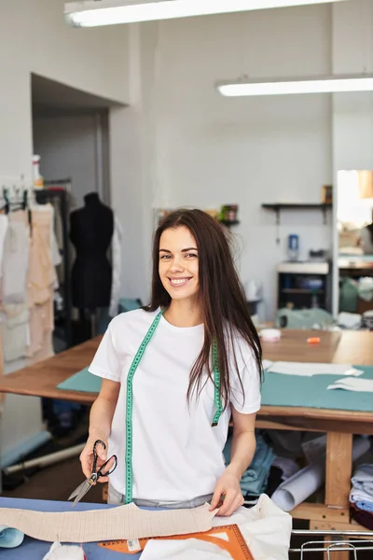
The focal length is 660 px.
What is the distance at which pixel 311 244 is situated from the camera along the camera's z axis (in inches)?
253

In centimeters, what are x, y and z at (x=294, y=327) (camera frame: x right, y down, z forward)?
(77, 34, 475)

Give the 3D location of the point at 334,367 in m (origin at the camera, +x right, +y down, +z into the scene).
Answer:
(0.65, 0.38, 2.93)

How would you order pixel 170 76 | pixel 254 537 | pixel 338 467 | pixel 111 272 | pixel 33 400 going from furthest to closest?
pixel 170 76 → pixel 111 272 → pixel 33 400 → pixel 338 467 → pixel 254 537

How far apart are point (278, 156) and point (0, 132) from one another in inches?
121

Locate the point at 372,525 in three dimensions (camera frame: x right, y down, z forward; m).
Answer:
(0.64, 0.84, 2.28)

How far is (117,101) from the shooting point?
234 inches

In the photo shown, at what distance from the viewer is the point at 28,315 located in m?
4.32

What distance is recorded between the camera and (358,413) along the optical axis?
229 cm

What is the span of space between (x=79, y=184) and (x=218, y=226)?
5118mm

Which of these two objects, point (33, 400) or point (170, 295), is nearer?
point (170, 295)

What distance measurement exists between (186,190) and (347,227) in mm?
1688

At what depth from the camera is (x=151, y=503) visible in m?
1.62

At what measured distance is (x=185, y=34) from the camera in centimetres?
663

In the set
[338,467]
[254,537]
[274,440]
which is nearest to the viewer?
[254,537]

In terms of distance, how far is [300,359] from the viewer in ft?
10.3

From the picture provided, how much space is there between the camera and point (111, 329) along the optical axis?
1.73 meters

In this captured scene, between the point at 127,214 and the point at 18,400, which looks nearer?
the point at 18,400

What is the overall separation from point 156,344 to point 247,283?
16.2 feet

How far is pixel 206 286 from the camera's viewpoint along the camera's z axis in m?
1.66

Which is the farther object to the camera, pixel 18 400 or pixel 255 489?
pixel 18 400

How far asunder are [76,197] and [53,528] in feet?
17.9

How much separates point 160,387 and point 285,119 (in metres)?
5.16
